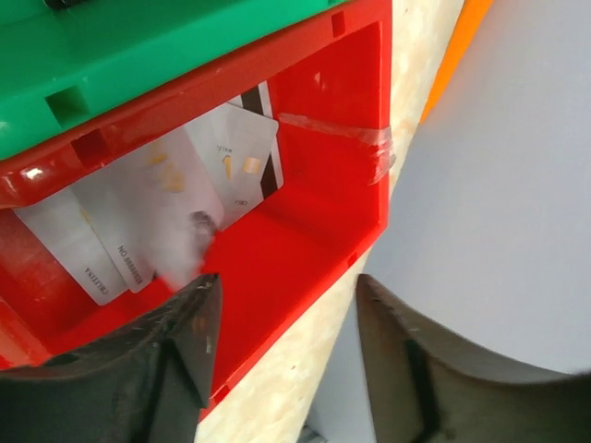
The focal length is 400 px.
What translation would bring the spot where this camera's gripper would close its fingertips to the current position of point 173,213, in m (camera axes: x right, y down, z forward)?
(-0.056, -0.025, 0.047)

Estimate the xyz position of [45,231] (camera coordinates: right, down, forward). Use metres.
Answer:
(-0.099, 0.004, 0.156)

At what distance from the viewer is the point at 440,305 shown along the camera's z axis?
1.367ft

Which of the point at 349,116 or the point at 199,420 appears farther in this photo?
the point at 349,116

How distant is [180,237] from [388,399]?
14.2cm

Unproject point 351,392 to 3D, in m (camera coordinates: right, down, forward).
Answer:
(0.066, 0.203, 0.471)

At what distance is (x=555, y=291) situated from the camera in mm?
355

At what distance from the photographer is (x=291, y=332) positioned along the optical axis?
34.3cm

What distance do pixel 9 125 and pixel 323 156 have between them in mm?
155

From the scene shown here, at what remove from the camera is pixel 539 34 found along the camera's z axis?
1.246ft

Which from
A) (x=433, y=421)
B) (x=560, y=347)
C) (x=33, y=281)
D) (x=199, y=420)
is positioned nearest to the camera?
(x=433, y=421)

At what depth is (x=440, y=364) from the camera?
0.068 meters

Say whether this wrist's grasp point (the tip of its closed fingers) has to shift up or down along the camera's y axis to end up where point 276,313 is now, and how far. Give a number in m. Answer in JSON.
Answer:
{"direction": "down", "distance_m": 0.020}

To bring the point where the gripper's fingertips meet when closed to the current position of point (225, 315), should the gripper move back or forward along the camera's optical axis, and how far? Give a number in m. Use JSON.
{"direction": "forward", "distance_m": 0.033}

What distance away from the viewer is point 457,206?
0.414 meters

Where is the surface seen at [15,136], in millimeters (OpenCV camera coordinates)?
(-54, -16, 76)

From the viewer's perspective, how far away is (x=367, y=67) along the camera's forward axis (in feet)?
0.534

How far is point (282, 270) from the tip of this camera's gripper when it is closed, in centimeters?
5.1

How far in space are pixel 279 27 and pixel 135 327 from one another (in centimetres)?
9.0

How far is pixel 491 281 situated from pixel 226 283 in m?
0.297

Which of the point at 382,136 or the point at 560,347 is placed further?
the point at 560,347

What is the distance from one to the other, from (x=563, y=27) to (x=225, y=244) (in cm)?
37.7

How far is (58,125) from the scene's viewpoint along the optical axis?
80mm

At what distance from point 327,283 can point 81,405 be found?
0.151 metres

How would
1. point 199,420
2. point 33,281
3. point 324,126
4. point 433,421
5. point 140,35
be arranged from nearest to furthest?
point 433,421 < point 140,35 < point 199,420 < point 33,281 < point 324,126

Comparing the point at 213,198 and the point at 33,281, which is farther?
the point at 213,198

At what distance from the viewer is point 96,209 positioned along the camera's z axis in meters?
0.168
